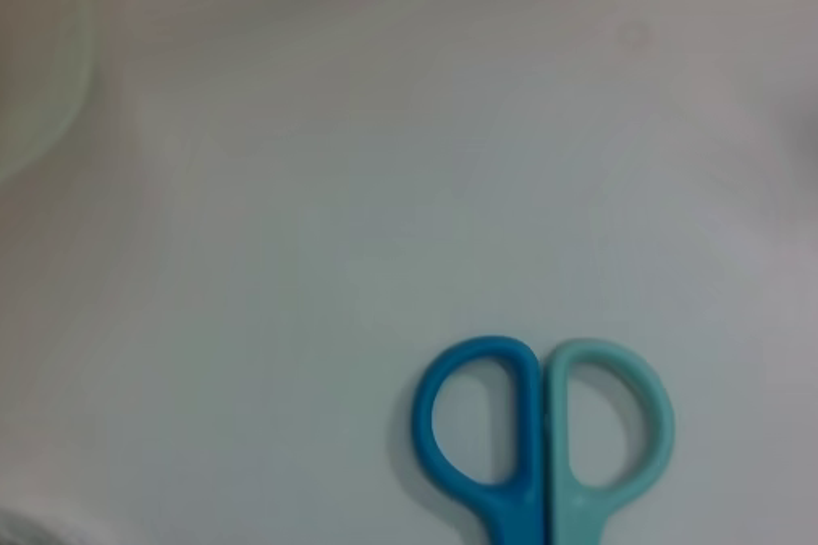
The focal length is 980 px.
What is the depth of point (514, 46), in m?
0.222
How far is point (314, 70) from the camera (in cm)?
22.0
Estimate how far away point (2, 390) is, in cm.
20.5
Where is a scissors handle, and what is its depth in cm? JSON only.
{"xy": [581, 508], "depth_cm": 20.1}
